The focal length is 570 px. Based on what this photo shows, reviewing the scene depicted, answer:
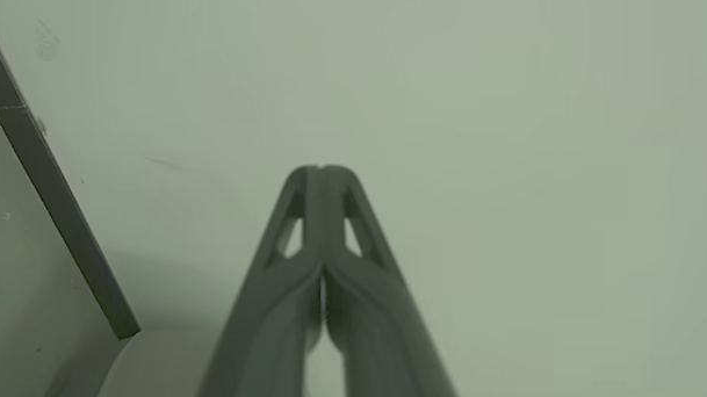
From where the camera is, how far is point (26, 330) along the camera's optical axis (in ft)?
2.30

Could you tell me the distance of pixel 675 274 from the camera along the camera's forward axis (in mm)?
704

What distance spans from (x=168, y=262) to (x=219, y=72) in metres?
0.31

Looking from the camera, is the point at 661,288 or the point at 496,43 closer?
the point at 496,43

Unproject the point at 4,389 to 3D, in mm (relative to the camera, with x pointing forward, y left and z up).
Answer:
(662, 395, -217)

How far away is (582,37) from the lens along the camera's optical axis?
53.0 centimetres

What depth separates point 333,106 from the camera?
0.60 m

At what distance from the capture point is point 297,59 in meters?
0.57

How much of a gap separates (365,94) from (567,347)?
1.514 feet

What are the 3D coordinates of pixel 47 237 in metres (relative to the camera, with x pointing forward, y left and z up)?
(0.730, 0.391, -0.051)

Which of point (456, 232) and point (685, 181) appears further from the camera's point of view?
point (456, 232)

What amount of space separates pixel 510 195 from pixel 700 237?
21.8cm

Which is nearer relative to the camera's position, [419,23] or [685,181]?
[419,23]

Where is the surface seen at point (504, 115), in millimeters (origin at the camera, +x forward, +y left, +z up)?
(596, -158, 86)

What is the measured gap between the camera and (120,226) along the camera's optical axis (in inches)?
29.61

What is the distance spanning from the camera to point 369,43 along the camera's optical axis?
0.55 m

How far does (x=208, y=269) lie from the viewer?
0.79 m

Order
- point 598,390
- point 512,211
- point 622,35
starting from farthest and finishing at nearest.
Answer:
point 598,390 → point 512,211 → point 622,35

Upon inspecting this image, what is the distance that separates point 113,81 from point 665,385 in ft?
2.69

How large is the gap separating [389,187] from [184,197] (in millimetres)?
253

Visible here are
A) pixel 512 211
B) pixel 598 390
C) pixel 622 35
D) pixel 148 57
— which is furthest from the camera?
pixel 598 390

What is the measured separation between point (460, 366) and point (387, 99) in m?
0.44

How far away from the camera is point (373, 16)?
536mm
